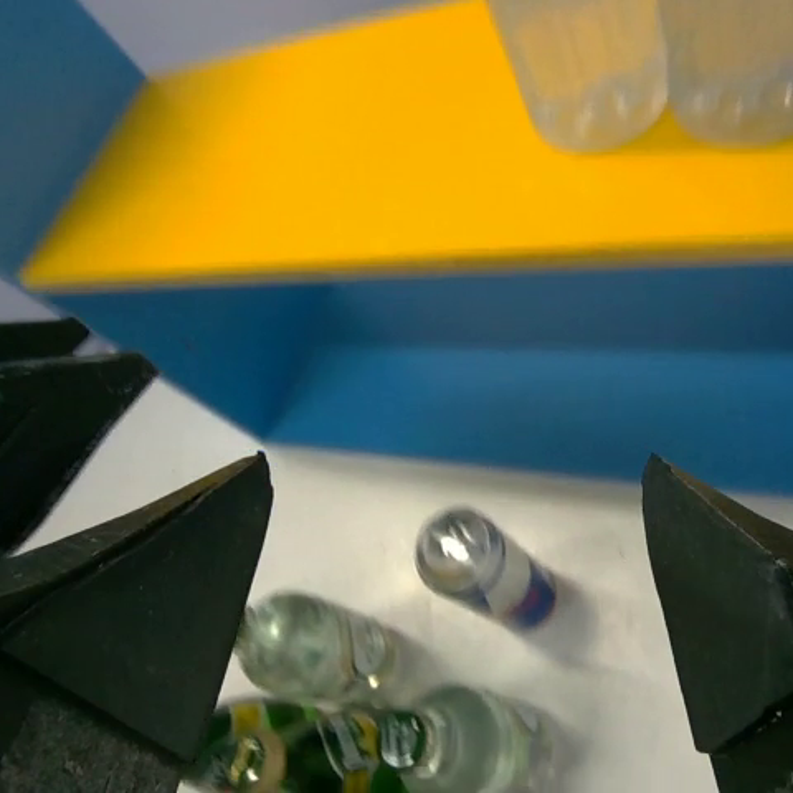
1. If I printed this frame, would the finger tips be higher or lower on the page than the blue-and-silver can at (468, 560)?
higher
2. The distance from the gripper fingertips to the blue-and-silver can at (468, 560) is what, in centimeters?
roughly 22.8cm
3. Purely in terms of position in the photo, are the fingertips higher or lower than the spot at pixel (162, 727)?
higher
